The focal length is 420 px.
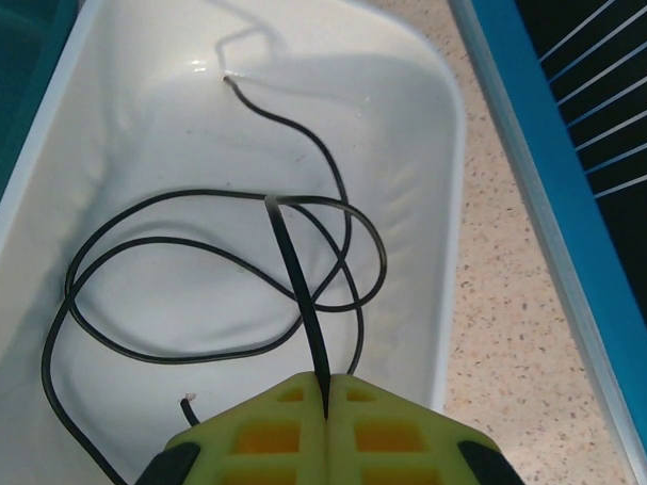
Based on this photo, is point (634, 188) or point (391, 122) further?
point (634, 188)

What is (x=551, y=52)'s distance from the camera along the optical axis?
302 mm

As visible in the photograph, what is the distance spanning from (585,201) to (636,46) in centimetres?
10.2

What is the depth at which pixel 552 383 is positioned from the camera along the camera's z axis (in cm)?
24.3

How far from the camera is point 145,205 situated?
0.673 ft

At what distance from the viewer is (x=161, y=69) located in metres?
0.21

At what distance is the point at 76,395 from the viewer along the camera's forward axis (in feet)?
0.59

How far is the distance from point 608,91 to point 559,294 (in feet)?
0.45

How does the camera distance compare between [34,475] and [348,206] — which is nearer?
[34,475]

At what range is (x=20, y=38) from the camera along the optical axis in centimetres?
20.5

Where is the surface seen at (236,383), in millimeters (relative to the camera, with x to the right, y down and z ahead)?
(-41, 67, 197)

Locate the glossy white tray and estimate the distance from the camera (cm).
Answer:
(447,196), 18.1 cm

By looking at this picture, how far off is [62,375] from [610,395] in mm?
299

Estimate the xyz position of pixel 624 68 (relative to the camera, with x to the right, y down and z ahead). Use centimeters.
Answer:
(18.8, -10.9, 25.9)

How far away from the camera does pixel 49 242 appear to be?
0.16m

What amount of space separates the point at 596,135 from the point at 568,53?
0.06m

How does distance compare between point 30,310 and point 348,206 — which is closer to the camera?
point 30,310

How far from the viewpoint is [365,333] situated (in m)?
0.21
